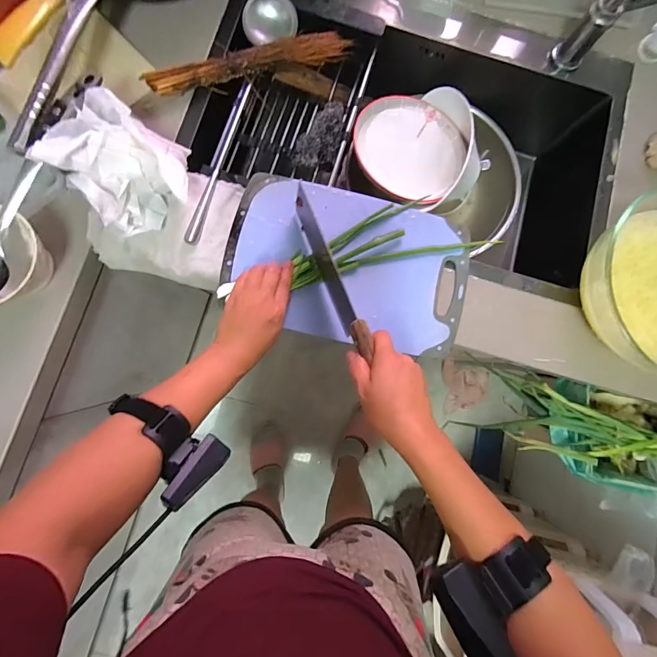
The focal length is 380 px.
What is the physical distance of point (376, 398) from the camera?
0.39 metres

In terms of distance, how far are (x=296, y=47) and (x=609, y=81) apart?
20.38 inches

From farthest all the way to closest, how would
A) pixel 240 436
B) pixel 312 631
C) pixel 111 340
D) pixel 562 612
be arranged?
1. pixel 240 436
2. pixel 111 340
3. pixel 312 631
4. pixel 562 612

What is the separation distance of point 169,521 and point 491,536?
1176mm

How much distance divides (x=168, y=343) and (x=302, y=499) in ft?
2.49

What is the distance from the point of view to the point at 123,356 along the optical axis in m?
0.82

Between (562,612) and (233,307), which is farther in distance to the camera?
(233,307)

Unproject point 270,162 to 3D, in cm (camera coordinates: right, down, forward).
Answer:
(-9.9, -28.8, 63.8)

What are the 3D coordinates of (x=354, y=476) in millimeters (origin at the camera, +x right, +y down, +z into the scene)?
(79, 415, 1128)

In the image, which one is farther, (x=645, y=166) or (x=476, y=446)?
(x=476, y=446)

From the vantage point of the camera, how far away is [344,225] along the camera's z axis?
1.795 feet

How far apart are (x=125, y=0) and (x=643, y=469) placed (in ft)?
3.72

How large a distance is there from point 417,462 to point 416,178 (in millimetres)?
468

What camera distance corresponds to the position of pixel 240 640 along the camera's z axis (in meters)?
0.34

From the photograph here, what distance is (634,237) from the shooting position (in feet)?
1.63

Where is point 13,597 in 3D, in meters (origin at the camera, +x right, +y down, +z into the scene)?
(-0.200, 0.170, 0.272)

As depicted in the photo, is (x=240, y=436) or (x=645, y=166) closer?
(x=645, y=166)

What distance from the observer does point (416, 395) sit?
395 millimetres

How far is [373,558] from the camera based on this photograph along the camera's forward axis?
62.1 centimetres

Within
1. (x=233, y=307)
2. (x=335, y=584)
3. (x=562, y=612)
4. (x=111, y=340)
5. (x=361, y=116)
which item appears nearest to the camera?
(x=562, y=612)

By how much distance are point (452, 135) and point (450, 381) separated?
84.7cm

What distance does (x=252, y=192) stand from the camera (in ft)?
1.77

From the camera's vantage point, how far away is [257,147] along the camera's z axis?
2.098 feet
